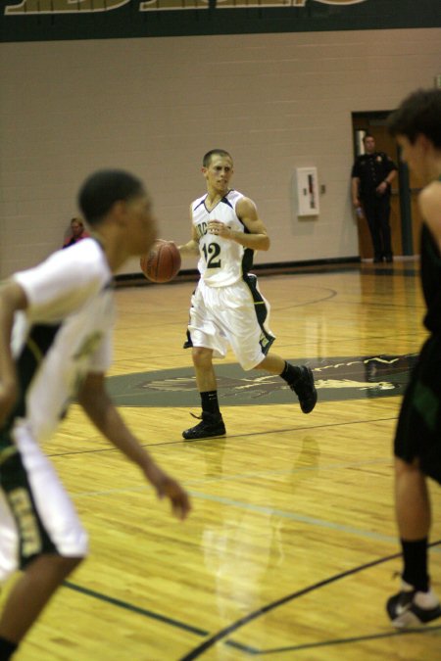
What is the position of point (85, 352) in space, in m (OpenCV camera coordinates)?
(-0.34, 0.06, 4.95)

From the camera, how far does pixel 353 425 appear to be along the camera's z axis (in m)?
11.9

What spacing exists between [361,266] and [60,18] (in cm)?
702

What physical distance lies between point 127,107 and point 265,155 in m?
2.95

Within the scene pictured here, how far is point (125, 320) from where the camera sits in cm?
2358

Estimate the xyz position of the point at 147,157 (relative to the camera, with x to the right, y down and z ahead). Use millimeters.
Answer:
(-1206, -2866, 31931)

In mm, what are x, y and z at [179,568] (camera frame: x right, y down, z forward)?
(-154, 901, 7312)

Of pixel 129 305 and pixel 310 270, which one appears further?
pixel 310 270

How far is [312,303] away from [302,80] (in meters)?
9.53

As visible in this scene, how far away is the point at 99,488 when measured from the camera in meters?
9.71

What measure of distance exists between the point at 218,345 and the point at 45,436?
22.1 ft

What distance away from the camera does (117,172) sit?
510 cm

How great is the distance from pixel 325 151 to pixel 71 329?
29.5m

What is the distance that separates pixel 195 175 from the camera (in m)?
32.5

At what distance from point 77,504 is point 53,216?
22.0 meters

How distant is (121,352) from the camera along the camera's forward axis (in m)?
18.7

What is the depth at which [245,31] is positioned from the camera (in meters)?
32.5

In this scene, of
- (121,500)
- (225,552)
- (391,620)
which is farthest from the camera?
(121,500)

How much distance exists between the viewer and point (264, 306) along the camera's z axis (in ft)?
39.3

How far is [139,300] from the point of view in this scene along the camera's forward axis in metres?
27.9

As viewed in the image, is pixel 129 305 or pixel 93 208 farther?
pixel 129 305

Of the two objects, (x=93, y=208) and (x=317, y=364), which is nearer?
(x=93, y=208)

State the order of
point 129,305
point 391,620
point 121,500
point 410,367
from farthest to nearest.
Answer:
1. point 129,305
2. point 410,367
3. point 121,500
4. point 391,620
